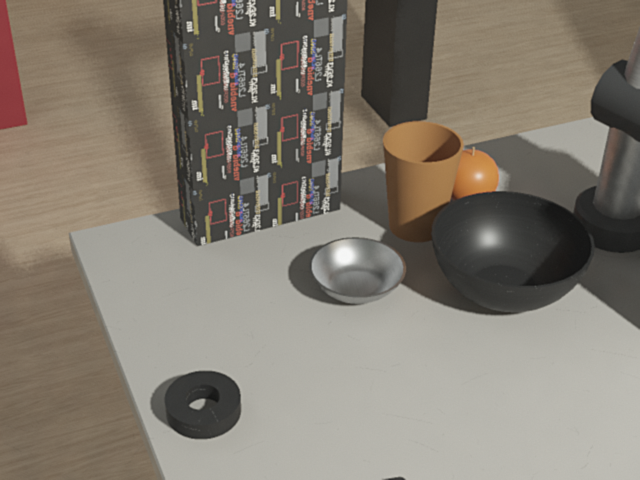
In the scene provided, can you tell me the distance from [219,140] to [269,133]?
5.8 cm

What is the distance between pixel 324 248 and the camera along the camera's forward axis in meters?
1.13

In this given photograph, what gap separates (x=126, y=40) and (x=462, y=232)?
2593 mm

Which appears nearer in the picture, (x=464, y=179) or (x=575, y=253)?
(x=575, y=253)

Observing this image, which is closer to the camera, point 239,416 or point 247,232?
point 239,416

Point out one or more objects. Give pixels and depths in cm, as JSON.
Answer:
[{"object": "bowl", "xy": [357, 269], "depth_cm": 113.8}]

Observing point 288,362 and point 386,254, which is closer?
point 288,362

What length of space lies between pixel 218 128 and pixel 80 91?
2.26m

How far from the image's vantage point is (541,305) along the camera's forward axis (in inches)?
41.24

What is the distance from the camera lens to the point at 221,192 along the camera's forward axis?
1143 mm

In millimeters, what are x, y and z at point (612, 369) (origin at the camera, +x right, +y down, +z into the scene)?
(288, 127, 1025)

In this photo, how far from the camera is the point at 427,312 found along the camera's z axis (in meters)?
1.09

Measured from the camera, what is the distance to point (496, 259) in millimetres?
1153

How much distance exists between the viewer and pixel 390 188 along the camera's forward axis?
115.6 centimetres

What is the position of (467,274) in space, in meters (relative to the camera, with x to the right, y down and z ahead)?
(0.146, 0.034, 1.031)

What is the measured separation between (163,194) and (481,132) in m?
0.96

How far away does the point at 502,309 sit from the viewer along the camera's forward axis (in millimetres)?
1056

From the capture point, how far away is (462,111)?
10.411 feet
